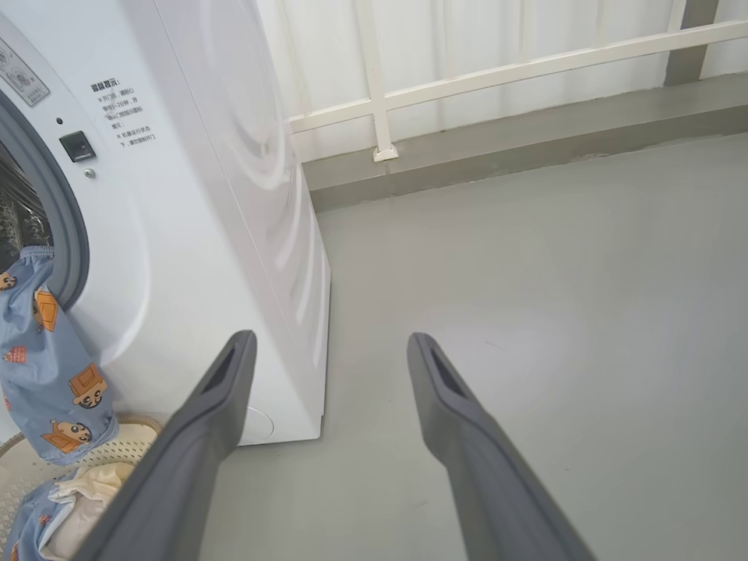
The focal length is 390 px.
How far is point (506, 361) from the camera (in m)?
0.572
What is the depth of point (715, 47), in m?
0.935
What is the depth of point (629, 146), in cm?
95.5
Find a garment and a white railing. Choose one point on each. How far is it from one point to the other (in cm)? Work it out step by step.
Garment: at (55, 386), depth ≈ 39.9 cm
White railing: at (384, 100), depth ≈ 103.2 cm
Offset across the image ≈ 74.7 cm
Depth offset = 103.2 − 39.9 = 63.3 cm
Distance = √(offset across the image² + depth offset²) = √(74.7² + 63.3²) = 97.9 cm
